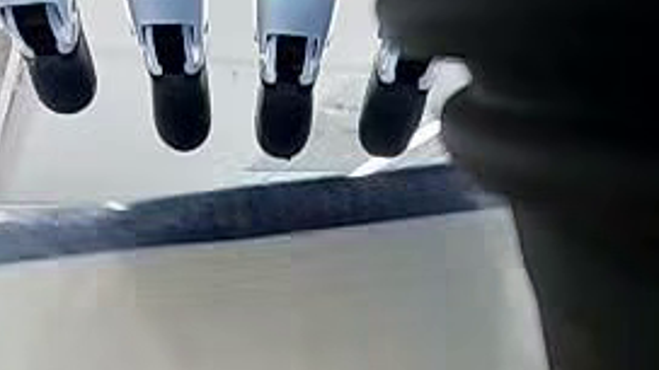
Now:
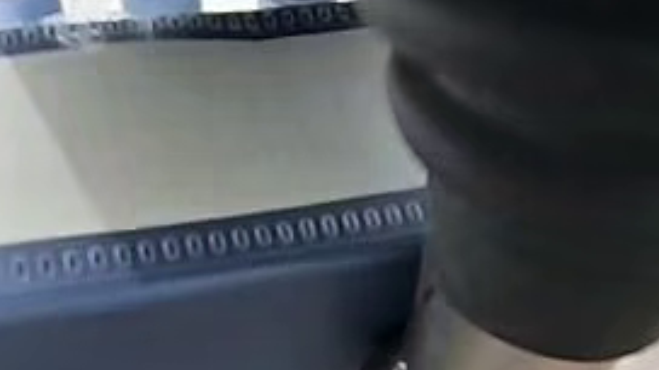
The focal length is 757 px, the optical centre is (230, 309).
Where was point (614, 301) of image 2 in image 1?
on the gripper
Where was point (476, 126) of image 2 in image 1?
on the gripper
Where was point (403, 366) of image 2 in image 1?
on the gripper
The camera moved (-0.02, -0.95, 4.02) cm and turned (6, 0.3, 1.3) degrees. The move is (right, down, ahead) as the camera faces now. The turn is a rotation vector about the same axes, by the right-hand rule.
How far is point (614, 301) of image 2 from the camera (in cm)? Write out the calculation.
Match in image 1: it moves with the camera, so can't triangulate
Depth ≈ 7.7 cm
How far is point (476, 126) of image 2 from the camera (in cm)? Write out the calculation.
Match in image 1: it moves with the camera, so can't triangulate
Depth ≈ 6.8 cm
